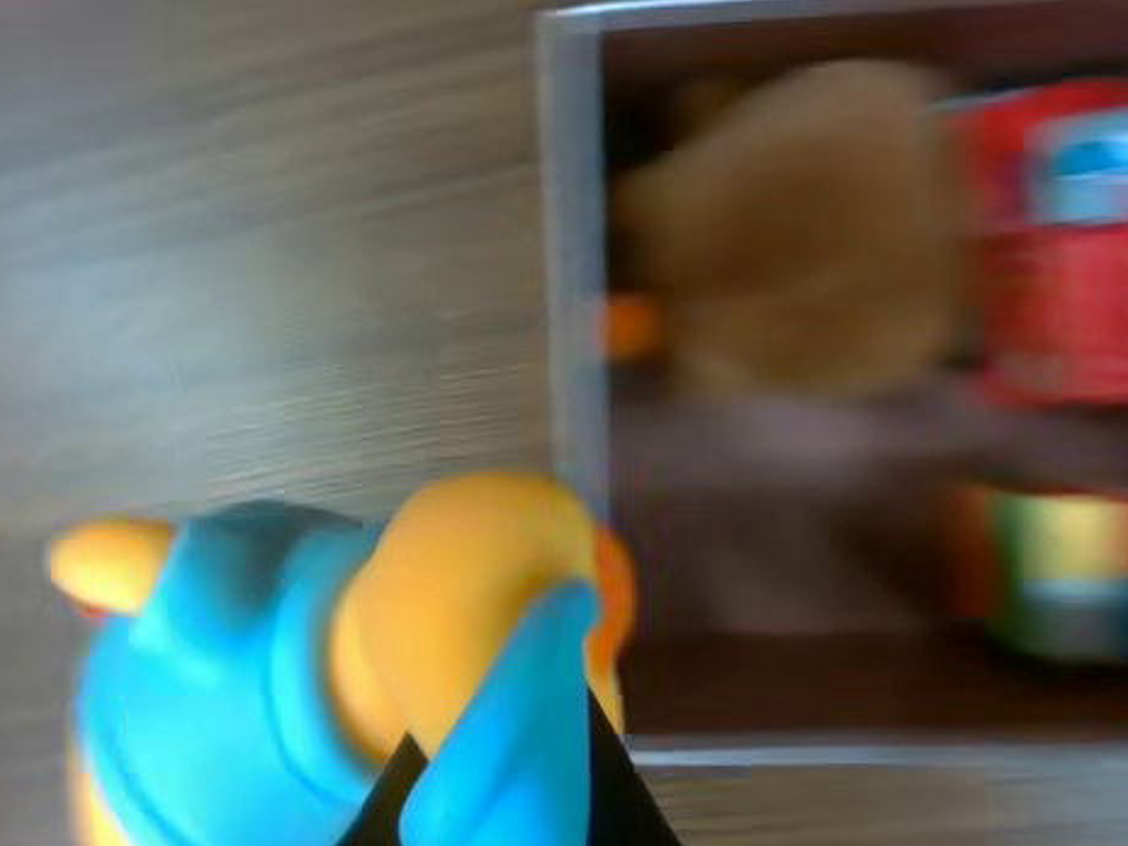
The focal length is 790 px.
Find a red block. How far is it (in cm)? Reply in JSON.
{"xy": [1114, 249], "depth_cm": 20.5}
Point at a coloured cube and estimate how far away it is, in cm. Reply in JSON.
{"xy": [1090, 567], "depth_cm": 22.9}
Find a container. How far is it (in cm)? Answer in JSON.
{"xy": [579, 361], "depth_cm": 20.3}
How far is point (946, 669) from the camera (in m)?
0.248
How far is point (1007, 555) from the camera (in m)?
0.247
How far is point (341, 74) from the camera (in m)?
0.288
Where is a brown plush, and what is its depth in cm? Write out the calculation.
Position in the image: (810, 227)
Edge pixels: (627, 258), (962, 211)
Apparent span = sqrt((962 - 627)**2 + (258 - 211)**2) = 338 px
Actual span ~ 8.7 cm
Depth = focal length * actual span / apparent span = 790 * 8.7 / 338 = 20.3 cm
